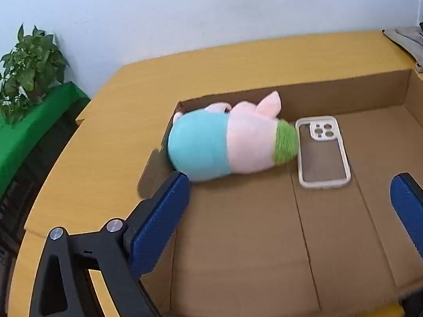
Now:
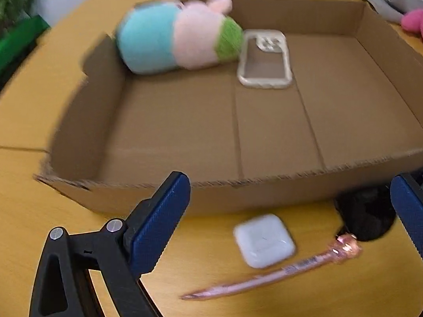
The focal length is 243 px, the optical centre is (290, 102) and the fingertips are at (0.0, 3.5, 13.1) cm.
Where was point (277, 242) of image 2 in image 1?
out of view
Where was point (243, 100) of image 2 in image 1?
[306, 203]
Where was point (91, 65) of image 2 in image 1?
[146, 184]
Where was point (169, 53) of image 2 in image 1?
[225, 165]
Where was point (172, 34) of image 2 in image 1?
[225, 146]
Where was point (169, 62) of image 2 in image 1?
[225, 171]
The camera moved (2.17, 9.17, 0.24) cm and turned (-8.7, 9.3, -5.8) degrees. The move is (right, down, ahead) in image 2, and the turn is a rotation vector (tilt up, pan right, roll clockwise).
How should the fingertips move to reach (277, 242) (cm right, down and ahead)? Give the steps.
Same point in image 1: out of view, so can't triangulate
Depth ≈ 17.1 cm
Right of the camera ≈ -1.1 cm
Down from the camera ≈ 11.2 cm
Offset = (right, down, depth) − fingertips = (-1.1, 11.2, 17.1) − (0.0, 3.5, 13.1) = (-1.1, 7.7, 4.0) cm
Would closing now pinch that exact spot? no
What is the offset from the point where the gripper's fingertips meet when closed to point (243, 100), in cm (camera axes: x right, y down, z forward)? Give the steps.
Same point in image 1: (306, 203)
Lens distortion: too large to triangulate
Depth ≈ 31.4 cm
Right of the camera = (x − centre x) × depth / focal length = (243 − 290) × 31.4 / 243 = -6.1 cm
Down from the camera = (y − centre y) × depth / focal length = (100 − 102) × 31.4 / 243 = -0.3 cm
Offset = (right, down, depth) − fingertips = (-6.1, -0.3, 31.4) − (0.0, 3.5, 13.1) = (-6.1, -3.8, 18.3) cm
Would closing now pinch that exact spot? no
